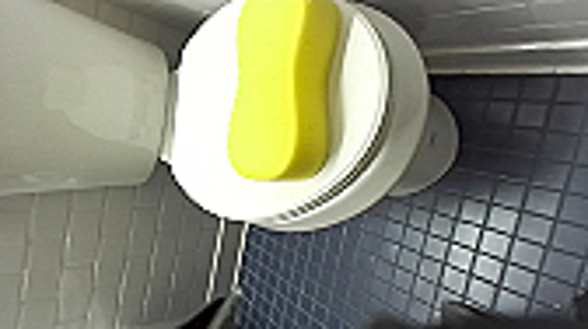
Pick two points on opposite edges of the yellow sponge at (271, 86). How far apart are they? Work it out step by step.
Actual size: about 10.9 cm
Edges: (240, 84), (327, 92)
Size in pixels = sqrt((327 - 240)^2 + (92 - 84)^2) = 87 px
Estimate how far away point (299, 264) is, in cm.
95.4
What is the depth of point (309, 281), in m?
0.918
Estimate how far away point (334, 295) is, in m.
0.855
